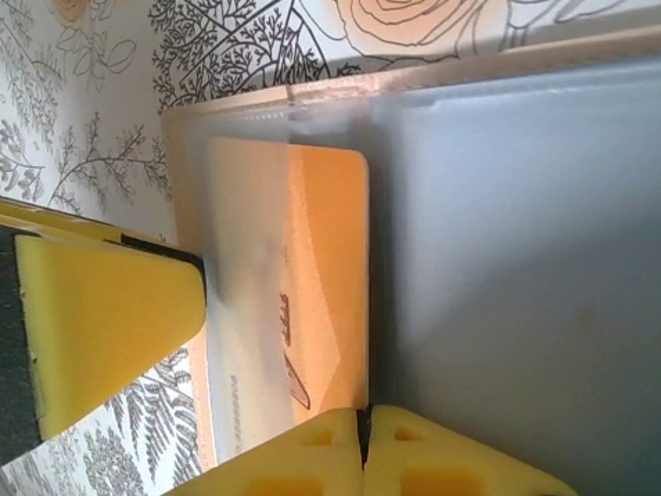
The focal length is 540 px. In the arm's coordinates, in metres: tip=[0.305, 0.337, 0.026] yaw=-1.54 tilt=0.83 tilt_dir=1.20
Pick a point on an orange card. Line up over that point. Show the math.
Orange card: pixel (326, 245)
Going straight down, the gripper lands at: (402, 414)
Error right in the image ≈ -0.010 m
Error up in the image ≈ 0.032 m
Image right, in the arm's axes = (cos(yaw), sin(yaw)) = (cos(-1.54), sin(-1.54)) = (0.031, -1.000)
Image up, in the arm's axes = (-sin(yaw), cos(yaw)) = (1.000, 0.031)
Move = error right × image right + error up × image up = -0.010 × (0.031, -1.000) + 0.032 × (1.000, 0.031) = (0.032, 0.011) m
Target = tip + move = (0.305, 0.337) + (0.032, 0.011) = (0.337, 0.348) m
Distance to move = √(0.032² + 0.011²) = 0.034 m
Lined up already (within 0.02 m)? 0.034 ≥ 0.02, so no
